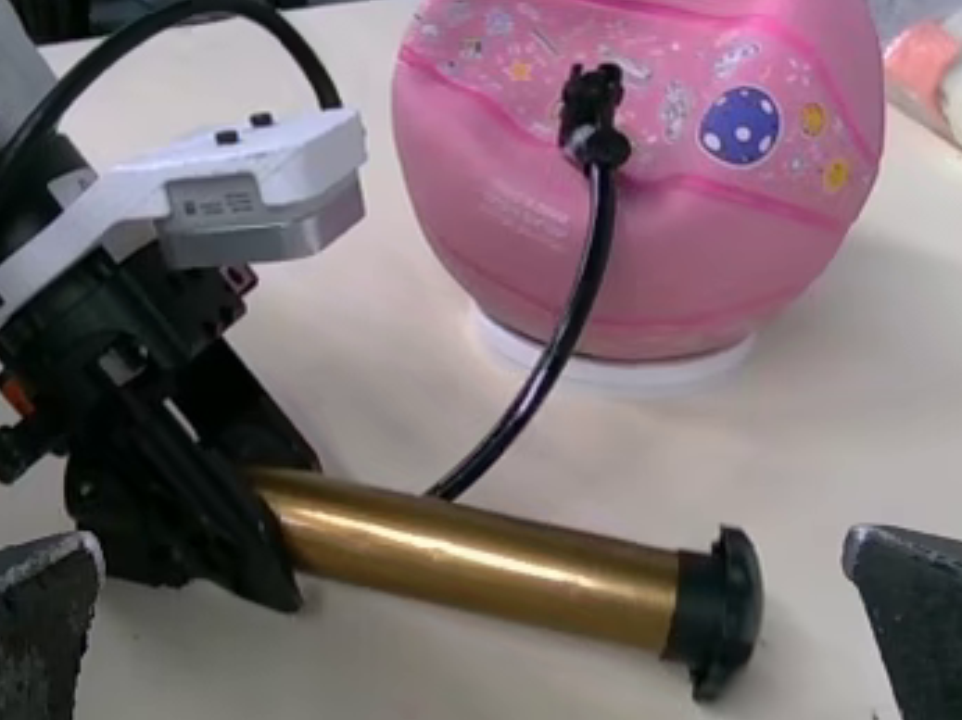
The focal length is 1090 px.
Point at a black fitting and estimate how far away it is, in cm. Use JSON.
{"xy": [718, 612], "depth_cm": 28.1}
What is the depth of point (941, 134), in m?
0.625
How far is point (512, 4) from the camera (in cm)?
38.5
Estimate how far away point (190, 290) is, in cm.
27.8
